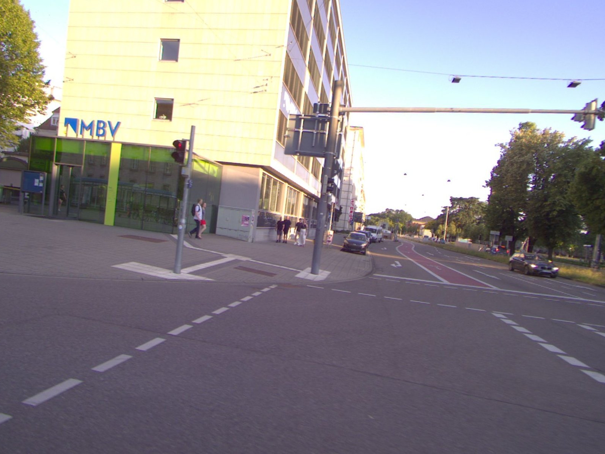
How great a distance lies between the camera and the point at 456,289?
564 inches

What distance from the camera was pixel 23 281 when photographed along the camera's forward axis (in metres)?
6.58

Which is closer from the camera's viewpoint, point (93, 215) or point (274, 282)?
point (274, 282)

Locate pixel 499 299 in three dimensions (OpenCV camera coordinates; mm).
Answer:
(6653, 2359, 12890)

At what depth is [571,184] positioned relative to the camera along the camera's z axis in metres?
40.9

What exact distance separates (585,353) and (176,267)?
331 inches

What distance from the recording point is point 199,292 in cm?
776

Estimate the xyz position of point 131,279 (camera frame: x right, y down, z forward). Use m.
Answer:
(-3.75, 1.11, 7.96)

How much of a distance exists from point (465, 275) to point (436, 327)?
50.1 feet

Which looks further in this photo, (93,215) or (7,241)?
(93,215)

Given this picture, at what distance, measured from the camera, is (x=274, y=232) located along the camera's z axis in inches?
1051

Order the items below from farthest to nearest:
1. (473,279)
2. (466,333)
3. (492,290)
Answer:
1. (473,279)
2. (492,290)
3. (466,333)

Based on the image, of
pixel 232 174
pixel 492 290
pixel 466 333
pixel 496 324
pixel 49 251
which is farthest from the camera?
pixel 232 174

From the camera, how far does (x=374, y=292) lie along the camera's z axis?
1117 centimetres

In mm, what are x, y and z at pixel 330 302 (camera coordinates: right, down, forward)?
(632, 1670, 8532)

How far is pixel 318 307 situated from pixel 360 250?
19660 mm

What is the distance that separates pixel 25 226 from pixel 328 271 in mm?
11605

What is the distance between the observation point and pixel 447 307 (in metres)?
9.95

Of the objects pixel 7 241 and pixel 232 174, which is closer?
pixel 7 241

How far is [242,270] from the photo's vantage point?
1140 cm

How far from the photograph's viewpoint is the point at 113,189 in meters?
17.2

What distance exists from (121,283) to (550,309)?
39.9 feet

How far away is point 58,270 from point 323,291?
20.9 feet
